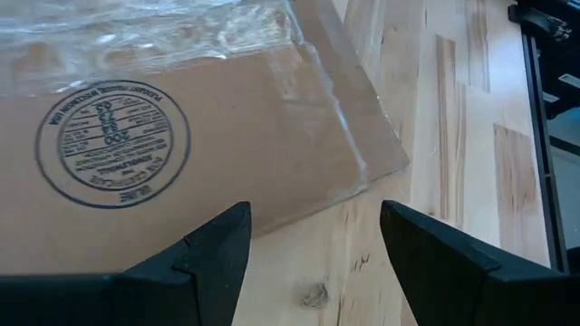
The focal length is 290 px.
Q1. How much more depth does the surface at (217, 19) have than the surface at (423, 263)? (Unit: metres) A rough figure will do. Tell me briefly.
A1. Something like 0.18 m.

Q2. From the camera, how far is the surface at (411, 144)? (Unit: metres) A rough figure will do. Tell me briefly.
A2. 0.26 m or so.

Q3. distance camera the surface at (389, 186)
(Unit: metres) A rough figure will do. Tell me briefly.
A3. 0.24 m.

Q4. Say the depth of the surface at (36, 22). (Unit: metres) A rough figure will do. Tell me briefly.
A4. The camera is 0.22 m from the surface at (36, 22).

